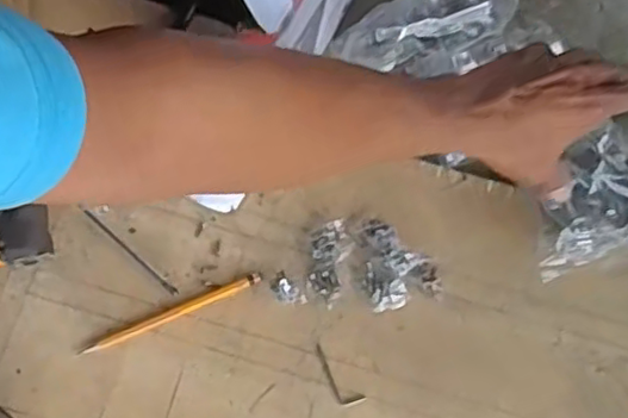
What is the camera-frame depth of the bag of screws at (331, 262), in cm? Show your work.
Edge pixels: (331, 220), (327, 306)
Real size parallel to the image plane ≈ 6.7 cm
Size in the image = √((331 - 327)² + (306 - 220)²) = 86 px
Focal length ≈ 730 px
Distance from the camera = focal length × real size / size in the image = 730 × 6.7 / 86 = 56.9 cm
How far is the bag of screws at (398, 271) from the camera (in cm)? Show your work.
Edge pixels: (380, 220), (380, 313)
Real size parallel to the image plane ≈ 7.2 cm
Size in the image = 313 - 220 = 93 px
Distance from the camera = focal length × real size / size in the image = 730 × 7.2 / 93 = 56.5 cm
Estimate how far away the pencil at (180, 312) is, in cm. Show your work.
Edge pixels: (80, 352), (258, 276)
Real size parallel to the image plane ≈ 14.8 cm
Size in the image = √((258 - 80)² + (352 - 276)²) = 194 px
Distance from the camera = focal length × real size / size in the image = 730 × 14.8 / 194 = 55.7 cm
